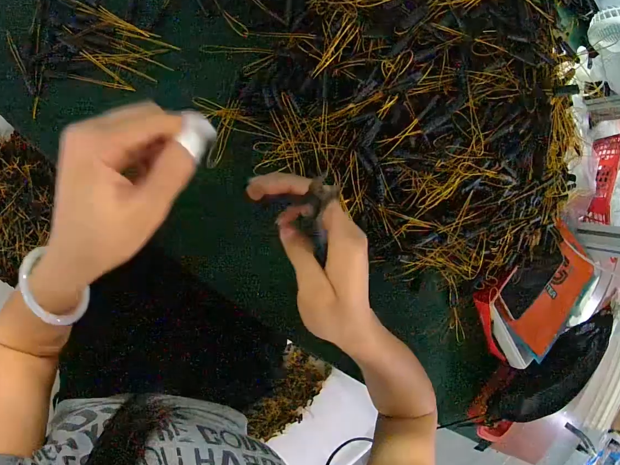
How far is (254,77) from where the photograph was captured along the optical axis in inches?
12.57

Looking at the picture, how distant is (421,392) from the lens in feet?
1.120

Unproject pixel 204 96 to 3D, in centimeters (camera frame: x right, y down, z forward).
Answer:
(-10.3, -13.7, 30.8)

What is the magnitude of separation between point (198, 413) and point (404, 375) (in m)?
0.235

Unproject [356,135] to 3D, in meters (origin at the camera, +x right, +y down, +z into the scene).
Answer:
(0.048, -0.096, 0.327)

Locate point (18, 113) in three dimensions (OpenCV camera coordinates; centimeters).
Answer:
(-30.7, -12.5, 24.3)

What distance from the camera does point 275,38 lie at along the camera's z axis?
323mm

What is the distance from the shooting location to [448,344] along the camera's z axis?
46.2 centimetres

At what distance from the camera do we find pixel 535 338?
549 mm

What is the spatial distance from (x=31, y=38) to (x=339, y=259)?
0.398 m

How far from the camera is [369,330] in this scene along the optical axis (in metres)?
0.264

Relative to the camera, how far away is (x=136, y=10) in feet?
0.896

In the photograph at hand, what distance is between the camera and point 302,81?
329mm

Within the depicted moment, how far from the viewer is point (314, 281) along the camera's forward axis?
229 millimetres
